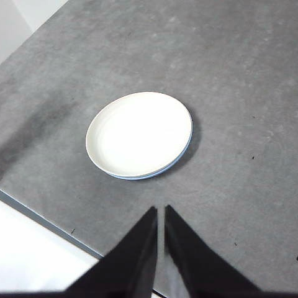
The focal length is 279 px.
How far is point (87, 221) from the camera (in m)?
0.482
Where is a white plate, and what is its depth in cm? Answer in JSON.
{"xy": [138, 133], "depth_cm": 54.8}
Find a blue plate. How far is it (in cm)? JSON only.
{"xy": [170, 162], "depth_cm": 47.6}
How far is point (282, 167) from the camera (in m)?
0.450
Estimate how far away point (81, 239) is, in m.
0.466
